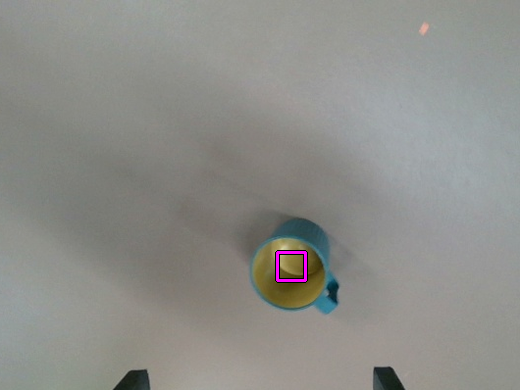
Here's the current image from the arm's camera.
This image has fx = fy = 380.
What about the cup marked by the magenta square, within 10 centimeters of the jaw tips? nope
